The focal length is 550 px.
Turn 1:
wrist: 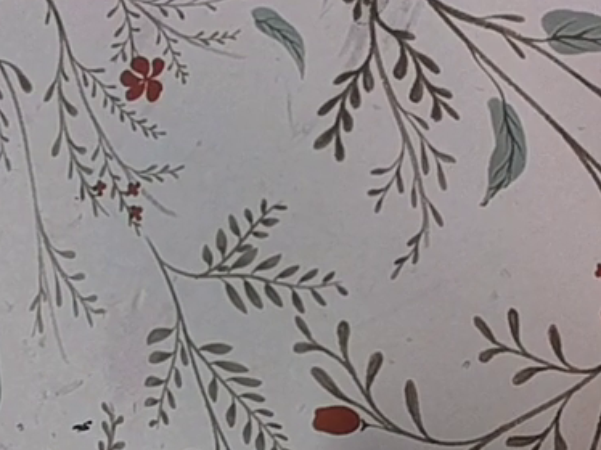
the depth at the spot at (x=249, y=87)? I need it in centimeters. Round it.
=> 14 cm
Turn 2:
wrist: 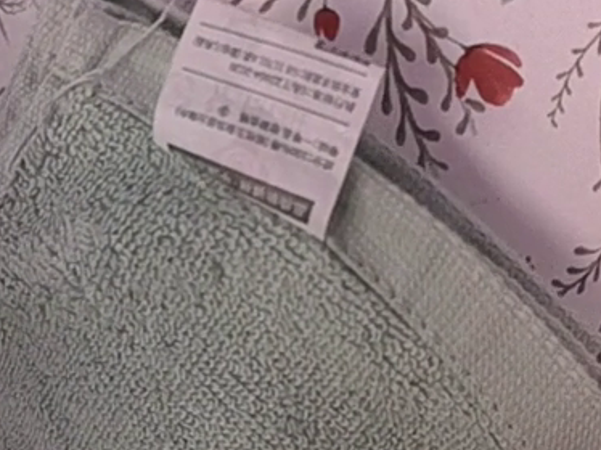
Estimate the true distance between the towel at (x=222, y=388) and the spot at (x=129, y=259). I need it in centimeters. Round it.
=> 3 cm
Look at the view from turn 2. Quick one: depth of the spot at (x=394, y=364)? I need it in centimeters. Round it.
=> 8 cm
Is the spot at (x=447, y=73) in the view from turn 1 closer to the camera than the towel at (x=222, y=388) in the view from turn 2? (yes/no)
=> no
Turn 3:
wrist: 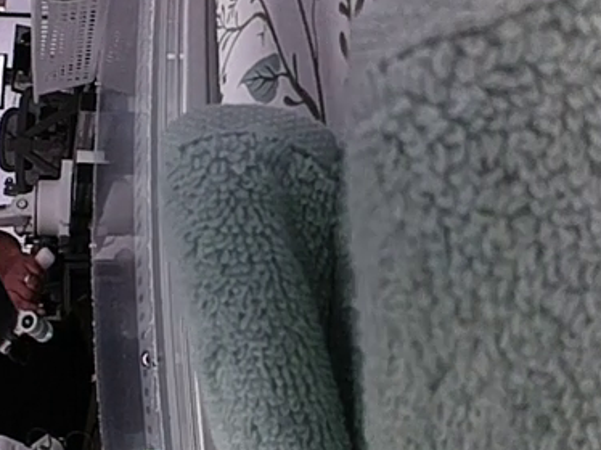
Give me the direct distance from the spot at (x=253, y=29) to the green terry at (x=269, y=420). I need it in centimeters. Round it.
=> 13 cm
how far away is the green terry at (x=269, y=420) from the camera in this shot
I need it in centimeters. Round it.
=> 7 cm
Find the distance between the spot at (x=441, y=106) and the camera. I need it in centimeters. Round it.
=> 6 cm
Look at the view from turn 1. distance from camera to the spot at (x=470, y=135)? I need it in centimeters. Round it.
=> 13 cm
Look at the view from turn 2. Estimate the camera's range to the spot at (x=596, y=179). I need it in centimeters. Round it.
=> 8 cm
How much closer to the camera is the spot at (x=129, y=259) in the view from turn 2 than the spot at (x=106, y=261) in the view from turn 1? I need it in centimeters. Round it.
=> 4 cm
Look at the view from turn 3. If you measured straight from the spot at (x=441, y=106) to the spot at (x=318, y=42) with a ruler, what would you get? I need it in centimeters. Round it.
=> 7 cm
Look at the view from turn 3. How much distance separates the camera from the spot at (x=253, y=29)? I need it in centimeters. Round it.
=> 17 cm
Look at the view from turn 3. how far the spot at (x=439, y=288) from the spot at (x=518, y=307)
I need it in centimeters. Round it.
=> 1 cm
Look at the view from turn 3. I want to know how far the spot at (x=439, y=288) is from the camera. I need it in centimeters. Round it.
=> 6 cm
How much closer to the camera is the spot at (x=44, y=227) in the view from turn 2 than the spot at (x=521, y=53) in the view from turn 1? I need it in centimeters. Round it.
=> 4 cm
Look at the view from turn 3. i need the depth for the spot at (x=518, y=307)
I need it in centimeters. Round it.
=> 6 cm
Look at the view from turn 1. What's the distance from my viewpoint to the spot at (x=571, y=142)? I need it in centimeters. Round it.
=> 13 cm
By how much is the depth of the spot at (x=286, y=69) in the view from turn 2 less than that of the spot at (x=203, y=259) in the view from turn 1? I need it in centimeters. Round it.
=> 6 cm
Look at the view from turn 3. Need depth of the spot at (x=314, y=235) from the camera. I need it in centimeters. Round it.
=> 8 cm
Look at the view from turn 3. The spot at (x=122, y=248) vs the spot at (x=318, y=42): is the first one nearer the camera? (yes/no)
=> no
